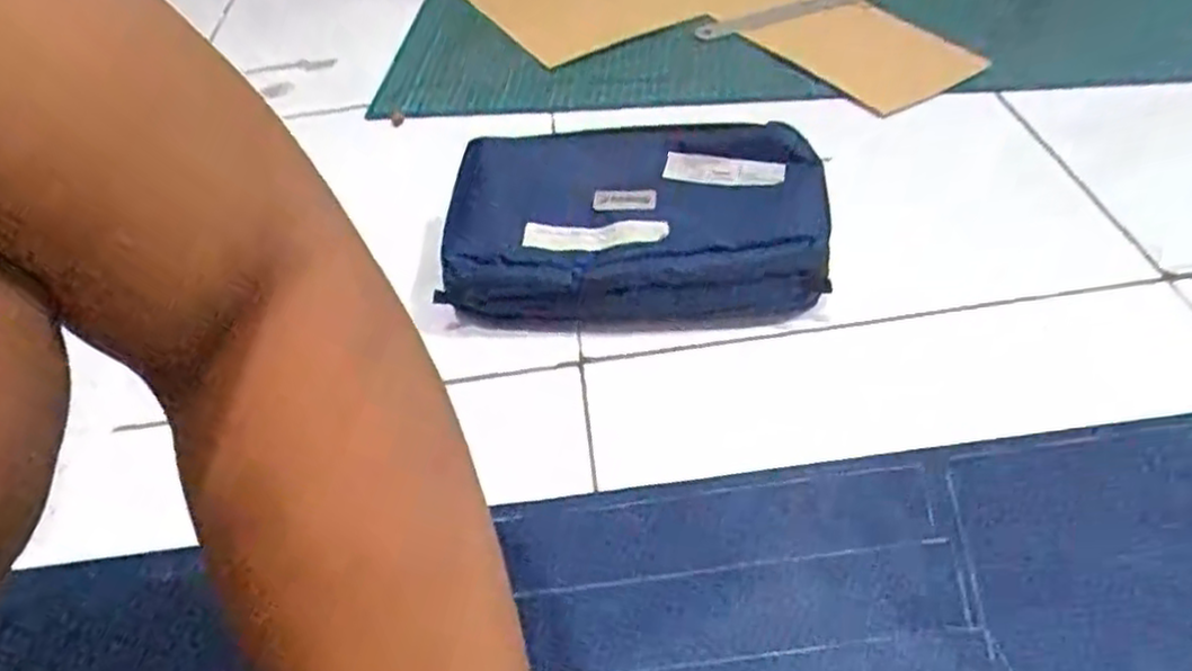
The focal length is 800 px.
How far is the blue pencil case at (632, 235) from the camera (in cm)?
58.2
